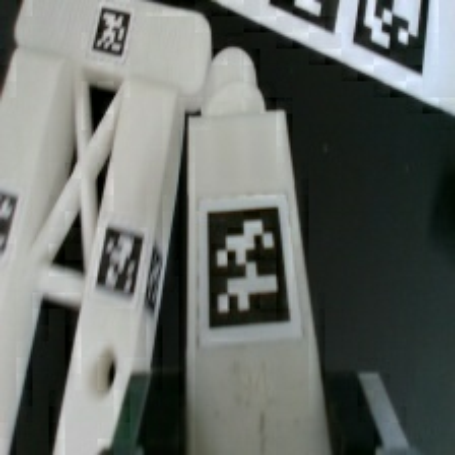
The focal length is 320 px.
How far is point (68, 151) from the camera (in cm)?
20.0
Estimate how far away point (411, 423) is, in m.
0.175
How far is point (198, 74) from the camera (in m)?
0.197
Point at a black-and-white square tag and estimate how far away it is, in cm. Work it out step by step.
Position in the image: (122, 250)
Endpoints: (102, 258), (138, 265)
Size in pixels = √((138 − 102)² + (265 − 258)²) = 37 px
Physical size ≈ 1.9 cm
Depth = focal length × physical size ÷ size in pixels = 320 × 1.9 ÷ 37 = 16.4 cm
